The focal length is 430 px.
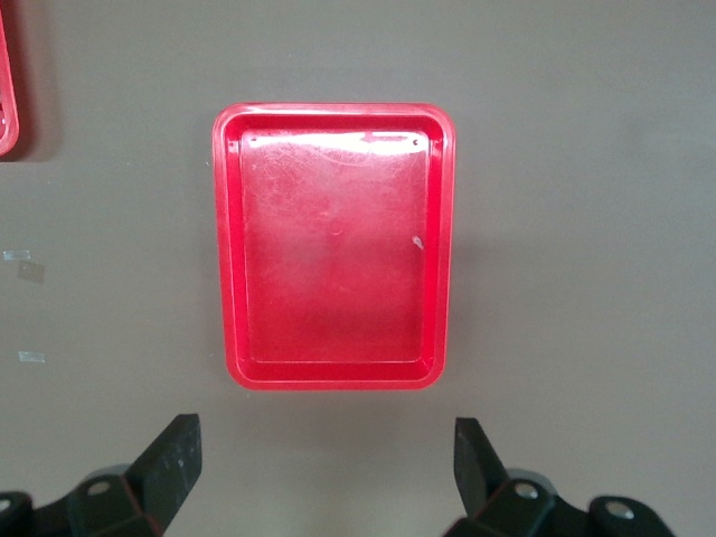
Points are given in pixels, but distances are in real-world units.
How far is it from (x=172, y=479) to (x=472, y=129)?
468 millimetres

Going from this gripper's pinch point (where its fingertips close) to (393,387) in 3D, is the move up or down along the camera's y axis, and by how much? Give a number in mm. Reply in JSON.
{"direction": "down", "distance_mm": 84}

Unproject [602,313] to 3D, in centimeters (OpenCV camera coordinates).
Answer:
(30.5, 5.5, 54.3)

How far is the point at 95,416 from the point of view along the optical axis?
22.24 inches

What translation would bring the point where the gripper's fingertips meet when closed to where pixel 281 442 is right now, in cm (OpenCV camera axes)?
(-9.5, 17.0, 41.1)

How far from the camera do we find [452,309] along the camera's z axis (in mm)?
540

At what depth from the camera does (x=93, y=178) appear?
503 millimetres

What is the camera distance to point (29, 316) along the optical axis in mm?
536

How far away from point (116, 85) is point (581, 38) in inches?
20.56

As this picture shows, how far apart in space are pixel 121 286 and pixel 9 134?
0.199m

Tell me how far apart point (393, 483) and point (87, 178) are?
1.798 feet

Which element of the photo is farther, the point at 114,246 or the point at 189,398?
the point at 189,398

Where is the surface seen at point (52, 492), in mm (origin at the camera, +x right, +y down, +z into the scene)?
(-422, 304, 587)

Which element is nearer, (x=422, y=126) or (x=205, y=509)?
(x=422, y=126)

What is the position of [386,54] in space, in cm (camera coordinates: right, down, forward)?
(2.8, -24.0, 47.8)

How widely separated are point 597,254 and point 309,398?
0.405 m

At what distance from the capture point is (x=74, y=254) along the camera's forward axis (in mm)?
521

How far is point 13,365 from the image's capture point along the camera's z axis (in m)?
0.549

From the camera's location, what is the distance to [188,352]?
1.798 feet

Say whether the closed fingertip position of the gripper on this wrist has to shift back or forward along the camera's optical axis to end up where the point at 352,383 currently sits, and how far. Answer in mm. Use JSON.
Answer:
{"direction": "forward", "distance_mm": 365}

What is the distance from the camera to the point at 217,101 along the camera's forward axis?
0.487m

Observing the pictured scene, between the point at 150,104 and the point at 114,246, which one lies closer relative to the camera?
the point at 150,104

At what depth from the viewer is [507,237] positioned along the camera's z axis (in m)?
0.522

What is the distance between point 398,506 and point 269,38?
615 millimetres

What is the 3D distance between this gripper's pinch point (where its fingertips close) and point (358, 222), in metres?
0.370
